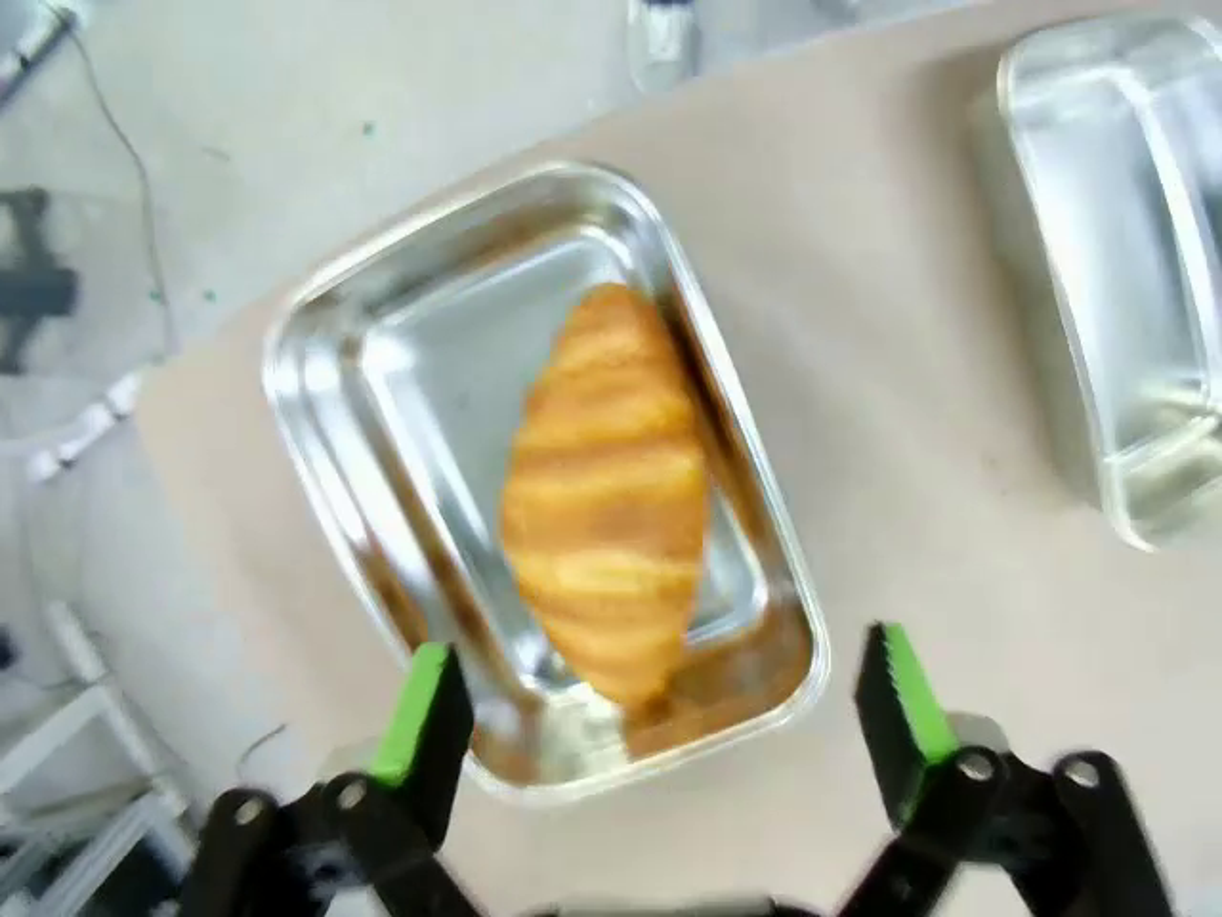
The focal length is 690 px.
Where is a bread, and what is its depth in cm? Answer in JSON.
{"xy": [606, 501], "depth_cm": 20.2}
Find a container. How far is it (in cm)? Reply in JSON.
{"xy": [335, 337], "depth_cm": 21.5}
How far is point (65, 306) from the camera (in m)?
1.122
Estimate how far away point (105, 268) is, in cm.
113.1
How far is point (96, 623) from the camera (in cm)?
129.7
